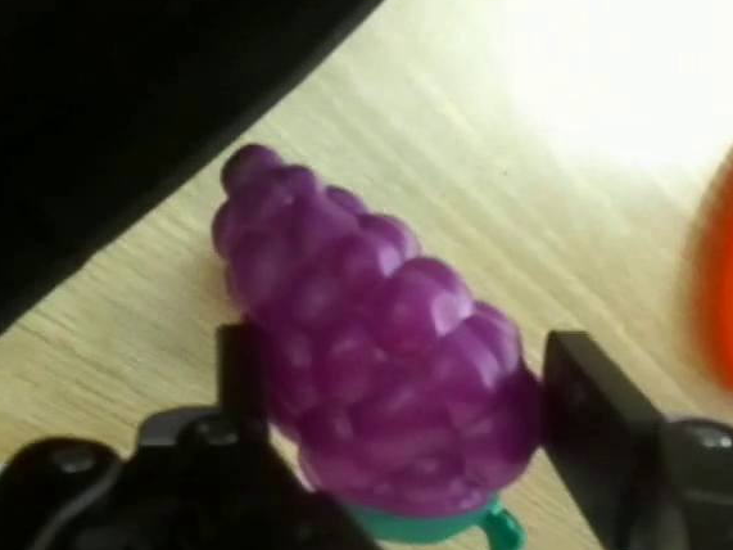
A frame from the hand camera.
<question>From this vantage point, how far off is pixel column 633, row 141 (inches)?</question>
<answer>13.1</answer>
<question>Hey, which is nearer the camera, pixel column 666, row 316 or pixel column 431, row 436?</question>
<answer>pixel column 431, row 436</answer>
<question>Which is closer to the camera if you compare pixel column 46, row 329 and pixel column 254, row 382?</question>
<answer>pixel column 254, row 382</answer>
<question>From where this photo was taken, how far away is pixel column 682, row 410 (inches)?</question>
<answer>15.8</answer>
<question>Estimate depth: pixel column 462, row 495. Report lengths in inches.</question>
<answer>6.1</answer>
